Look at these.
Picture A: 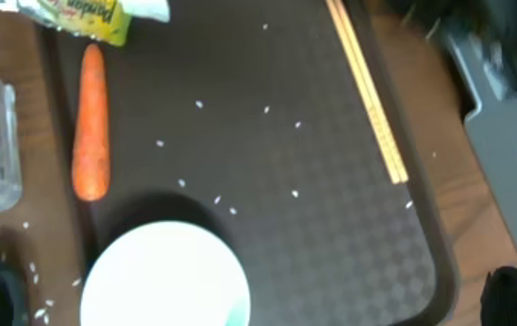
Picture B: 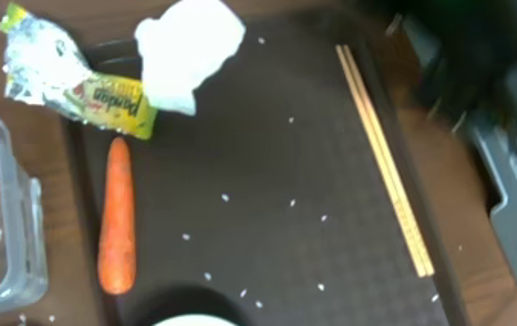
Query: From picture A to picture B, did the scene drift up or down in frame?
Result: Down
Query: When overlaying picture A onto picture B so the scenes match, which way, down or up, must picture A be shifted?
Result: Down
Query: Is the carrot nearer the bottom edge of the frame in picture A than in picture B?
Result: No
